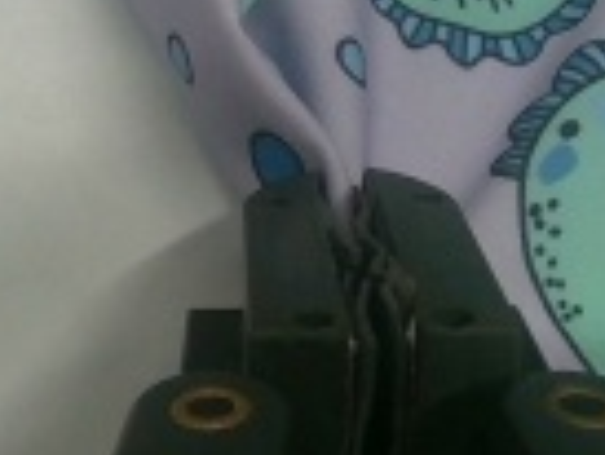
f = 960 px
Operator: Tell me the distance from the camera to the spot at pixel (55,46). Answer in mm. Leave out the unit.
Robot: 122
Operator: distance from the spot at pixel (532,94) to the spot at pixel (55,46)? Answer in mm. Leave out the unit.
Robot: 60
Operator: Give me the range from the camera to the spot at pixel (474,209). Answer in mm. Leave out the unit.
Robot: 101
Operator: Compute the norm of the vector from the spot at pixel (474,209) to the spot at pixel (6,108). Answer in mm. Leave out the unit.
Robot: 59
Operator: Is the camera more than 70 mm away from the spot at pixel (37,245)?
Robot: yes
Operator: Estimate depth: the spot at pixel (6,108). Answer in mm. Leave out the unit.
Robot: 118
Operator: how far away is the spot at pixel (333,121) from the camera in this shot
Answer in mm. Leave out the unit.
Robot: 102
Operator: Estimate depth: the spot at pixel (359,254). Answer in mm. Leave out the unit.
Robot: 92
